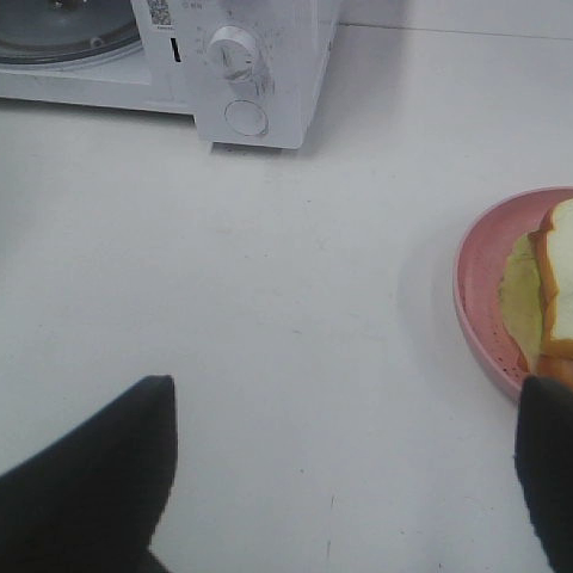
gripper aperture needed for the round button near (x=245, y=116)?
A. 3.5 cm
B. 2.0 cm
A
